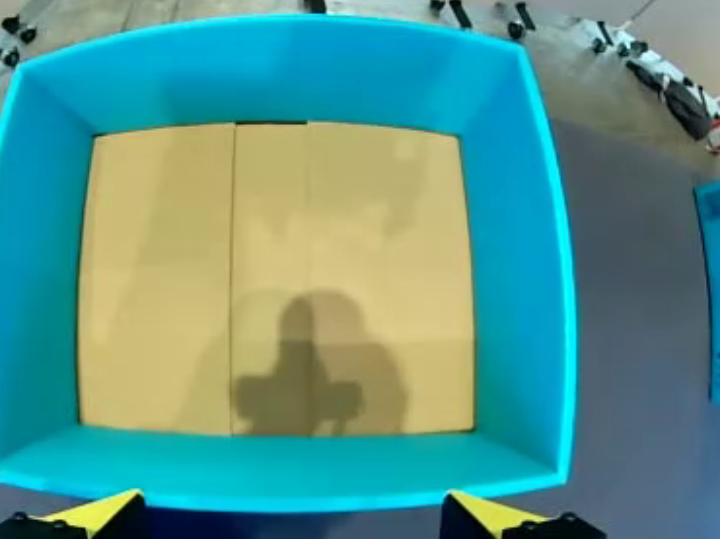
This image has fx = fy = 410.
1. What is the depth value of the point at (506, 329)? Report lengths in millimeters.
301 mm
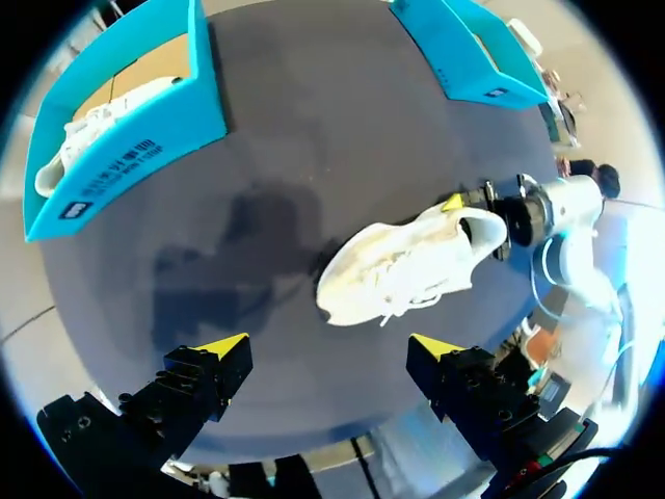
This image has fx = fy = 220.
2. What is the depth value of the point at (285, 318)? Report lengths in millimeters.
305 mm
